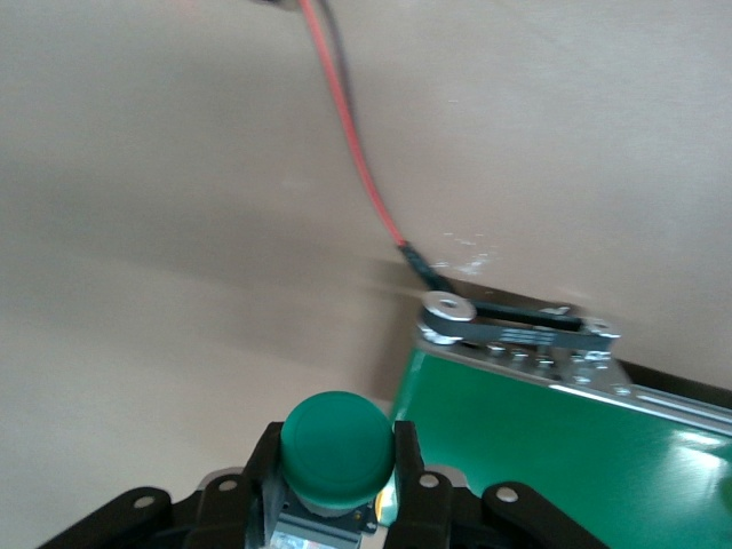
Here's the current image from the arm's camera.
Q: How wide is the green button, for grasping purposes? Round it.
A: Approximately 3 centimeters
